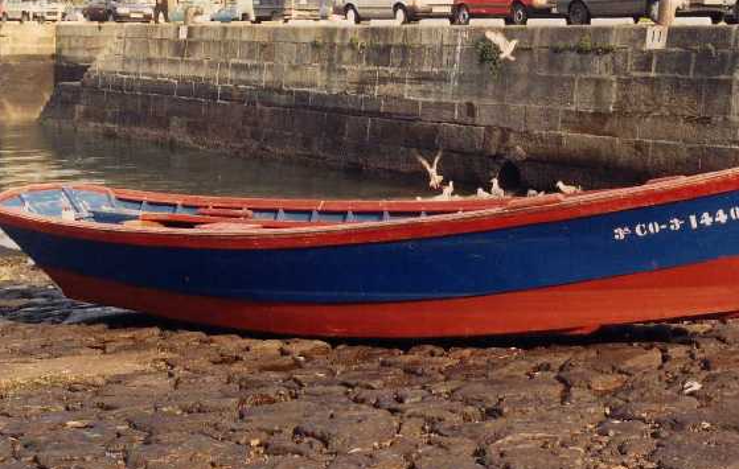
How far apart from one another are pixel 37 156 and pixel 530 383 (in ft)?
75.6

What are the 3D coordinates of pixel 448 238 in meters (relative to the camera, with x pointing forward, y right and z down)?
(9.07, 0.53, 0.03)

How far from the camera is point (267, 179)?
24.8m

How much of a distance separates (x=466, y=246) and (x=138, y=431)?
2586 mm

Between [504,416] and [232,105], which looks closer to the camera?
[504,416]

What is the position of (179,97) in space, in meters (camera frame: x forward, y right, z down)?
(30.78, -4.26, -3.07)

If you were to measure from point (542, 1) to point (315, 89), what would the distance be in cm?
451

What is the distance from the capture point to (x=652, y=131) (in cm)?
1824

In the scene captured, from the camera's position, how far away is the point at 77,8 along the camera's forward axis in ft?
173

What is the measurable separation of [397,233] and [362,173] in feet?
48.7

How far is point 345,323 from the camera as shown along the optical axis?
975 centimetres

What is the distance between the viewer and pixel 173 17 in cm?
3835

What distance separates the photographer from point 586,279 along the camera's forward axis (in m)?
9.00

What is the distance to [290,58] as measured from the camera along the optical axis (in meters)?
26.6

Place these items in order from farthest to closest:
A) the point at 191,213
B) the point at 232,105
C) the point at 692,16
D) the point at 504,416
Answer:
the point at 232,105
the point at 692,16
the point at 191,213
the point at 504,416

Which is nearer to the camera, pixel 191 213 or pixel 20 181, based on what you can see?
pixel 191 213

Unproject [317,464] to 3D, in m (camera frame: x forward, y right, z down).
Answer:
(7.09, -0.27, 1.19)

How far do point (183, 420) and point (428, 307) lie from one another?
2.18m

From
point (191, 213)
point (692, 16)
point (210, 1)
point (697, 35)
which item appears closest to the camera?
point (191, 213)

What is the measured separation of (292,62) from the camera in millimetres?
26487

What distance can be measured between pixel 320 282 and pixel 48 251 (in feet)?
9.44

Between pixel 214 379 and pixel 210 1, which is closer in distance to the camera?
pixel 214 379

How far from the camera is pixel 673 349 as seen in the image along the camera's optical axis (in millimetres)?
9124
